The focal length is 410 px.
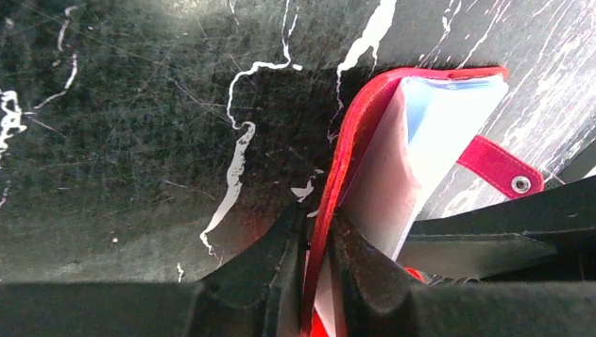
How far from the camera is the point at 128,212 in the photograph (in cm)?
11.8

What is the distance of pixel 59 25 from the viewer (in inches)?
2.93

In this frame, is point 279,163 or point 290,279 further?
point 279,163

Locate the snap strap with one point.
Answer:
[496,168]

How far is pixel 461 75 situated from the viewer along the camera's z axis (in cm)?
16.9

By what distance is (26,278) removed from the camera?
0.370 feet

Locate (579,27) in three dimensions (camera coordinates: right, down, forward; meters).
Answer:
(0.161, -0.081, 0.221)

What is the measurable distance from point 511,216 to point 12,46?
146mm

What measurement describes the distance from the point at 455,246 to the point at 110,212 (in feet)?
0.375

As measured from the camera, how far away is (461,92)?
0.158 metres

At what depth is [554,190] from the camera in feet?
0.451

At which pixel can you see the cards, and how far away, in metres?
(444, 116), 0.151 metres

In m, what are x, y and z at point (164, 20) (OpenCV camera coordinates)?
(-0.027, -0.030, 0.084)

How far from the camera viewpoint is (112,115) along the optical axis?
3.67 inches

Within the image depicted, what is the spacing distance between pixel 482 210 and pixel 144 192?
0.371 ft

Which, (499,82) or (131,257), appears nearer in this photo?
(131,257)

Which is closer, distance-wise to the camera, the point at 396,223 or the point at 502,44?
the point at 396,223

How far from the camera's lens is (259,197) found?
151 mm
